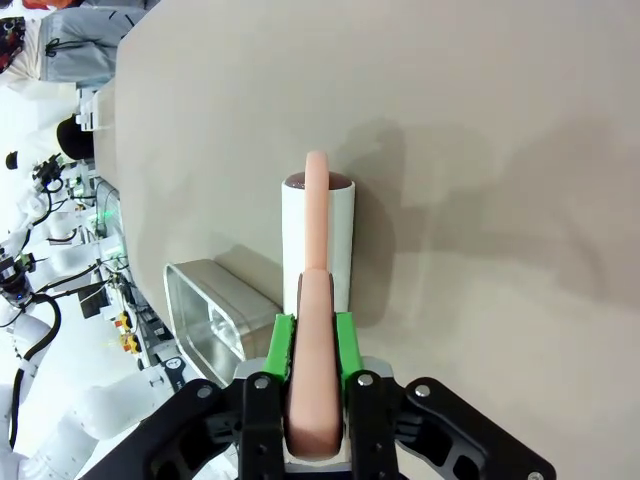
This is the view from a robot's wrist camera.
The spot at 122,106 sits 66 centimetres from the camera.
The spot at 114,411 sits 63 centimetres from the camera.
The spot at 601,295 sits 13 centimetres from the camera.
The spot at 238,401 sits 11 centimetres from the camera.
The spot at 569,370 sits 15 centimetres from the camera.
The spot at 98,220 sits 216 centimetres from the camera.
